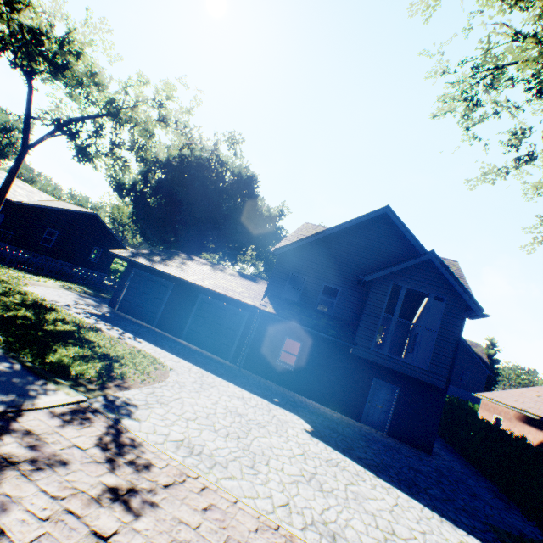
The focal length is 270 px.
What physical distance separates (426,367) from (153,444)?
11.6m

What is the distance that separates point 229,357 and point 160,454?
10.5 metres

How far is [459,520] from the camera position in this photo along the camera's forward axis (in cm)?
719

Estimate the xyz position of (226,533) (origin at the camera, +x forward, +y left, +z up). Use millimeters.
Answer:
(3967, 651, -3824)

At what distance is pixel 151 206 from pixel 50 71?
2055 cm

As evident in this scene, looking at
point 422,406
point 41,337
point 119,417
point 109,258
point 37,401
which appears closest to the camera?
point 37,401

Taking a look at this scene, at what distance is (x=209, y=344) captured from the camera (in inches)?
634

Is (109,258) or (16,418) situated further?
(109,258)

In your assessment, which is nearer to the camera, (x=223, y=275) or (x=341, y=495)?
(x=341, y=495)

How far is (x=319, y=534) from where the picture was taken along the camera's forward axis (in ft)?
15.4

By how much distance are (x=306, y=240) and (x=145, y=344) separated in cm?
998

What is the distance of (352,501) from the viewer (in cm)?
616

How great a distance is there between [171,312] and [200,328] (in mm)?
2273

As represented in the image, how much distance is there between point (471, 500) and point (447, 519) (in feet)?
9.77

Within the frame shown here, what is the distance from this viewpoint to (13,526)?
2984mm

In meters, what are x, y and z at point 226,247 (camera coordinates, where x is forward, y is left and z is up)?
(48.19, 8.06, 4.29)

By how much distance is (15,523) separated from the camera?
302 centimetres

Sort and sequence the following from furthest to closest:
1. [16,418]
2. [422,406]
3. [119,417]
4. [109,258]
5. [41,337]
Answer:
[109,258]
[422,406]
[41,337]
[119,417]
[16,418]

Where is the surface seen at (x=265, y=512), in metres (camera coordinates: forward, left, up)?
(4.76, 0.10, -4.22)

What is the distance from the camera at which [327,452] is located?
8266 millimetres

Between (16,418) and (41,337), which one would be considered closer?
(16,418)

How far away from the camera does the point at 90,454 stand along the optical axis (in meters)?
4.43

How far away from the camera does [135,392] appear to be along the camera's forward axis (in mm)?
7367
